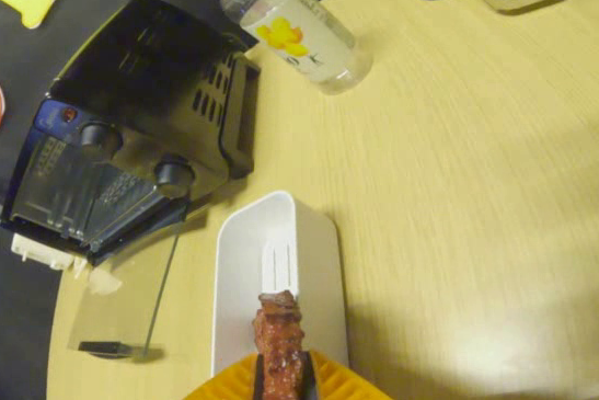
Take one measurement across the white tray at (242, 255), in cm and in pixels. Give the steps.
Real size ≈ 7.3 cm
Edges: (214, 284), (341, 277)
Size in pixels = sqrt((341 - 214)^2 + (284 - 277)^2) = 127 px
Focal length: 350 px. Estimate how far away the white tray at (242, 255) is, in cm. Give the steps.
Distance = focal length * real size / size in pixels = 350 * 7.3 / 127 = 20.1 cm
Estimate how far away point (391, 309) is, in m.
0.168
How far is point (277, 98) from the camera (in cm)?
33.4
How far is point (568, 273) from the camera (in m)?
0.111
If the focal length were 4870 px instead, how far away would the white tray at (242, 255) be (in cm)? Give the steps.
Distance = focal length * real size / size in pixels = 4870 * 7.3 / 127 = 279.9 cm
